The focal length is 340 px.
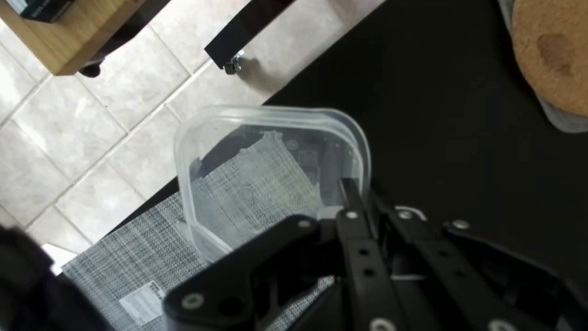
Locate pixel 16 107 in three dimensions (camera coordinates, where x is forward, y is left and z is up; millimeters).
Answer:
(1188, 984, 211)

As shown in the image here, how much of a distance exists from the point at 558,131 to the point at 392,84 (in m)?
0.162

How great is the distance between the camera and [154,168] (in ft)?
3.973

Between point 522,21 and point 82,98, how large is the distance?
1.269 metres

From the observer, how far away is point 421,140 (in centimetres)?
33.6

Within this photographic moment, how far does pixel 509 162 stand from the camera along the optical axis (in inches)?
13.15

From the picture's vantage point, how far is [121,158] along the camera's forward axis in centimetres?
121.4

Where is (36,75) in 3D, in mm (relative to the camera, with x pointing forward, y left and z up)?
(1141, 878, 311)

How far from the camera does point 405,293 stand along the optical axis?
9.0 centimetres

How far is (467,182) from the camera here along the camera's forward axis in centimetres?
34.4

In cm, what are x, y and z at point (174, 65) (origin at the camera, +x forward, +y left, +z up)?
(108.4, 39.1, 32.8)

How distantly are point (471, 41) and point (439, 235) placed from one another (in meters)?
0.258

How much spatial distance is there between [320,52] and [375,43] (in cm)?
74.9

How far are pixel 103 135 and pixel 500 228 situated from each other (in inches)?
48.62

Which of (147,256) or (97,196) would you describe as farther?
(97,196)

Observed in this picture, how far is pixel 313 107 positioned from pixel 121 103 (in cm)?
102.2

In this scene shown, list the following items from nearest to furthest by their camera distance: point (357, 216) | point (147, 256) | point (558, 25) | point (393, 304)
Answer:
1. point (393, 304)
2. point (357, 216)
3. point (558, 25)
4. point (147, 256)

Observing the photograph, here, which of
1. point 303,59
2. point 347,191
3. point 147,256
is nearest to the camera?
point 347,191

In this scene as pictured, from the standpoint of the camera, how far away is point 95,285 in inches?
16.83

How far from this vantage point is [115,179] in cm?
124.4

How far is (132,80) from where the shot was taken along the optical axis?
111.4 centimetres

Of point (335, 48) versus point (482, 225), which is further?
point (482, 225)

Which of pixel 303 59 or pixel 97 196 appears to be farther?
pixel 97 196
